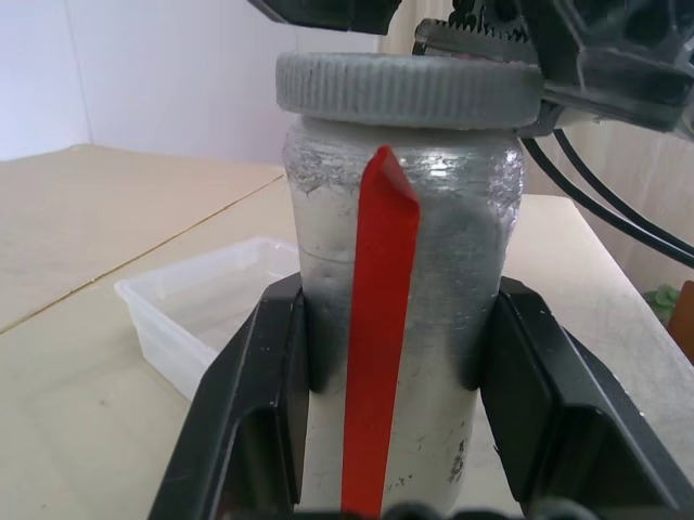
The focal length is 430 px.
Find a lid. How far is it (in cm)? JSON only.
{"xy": [406, 89], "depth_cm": 6.1}
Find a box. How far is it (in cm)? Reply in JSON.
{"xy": [201, 310], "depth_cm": 26.6}
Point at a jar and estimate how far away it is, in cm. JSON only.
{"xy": [401, 325], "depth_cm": 7.0}
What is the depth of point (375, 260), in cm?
6.7
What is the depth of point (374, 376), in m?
0.074
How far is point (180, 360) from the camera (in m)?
0.197
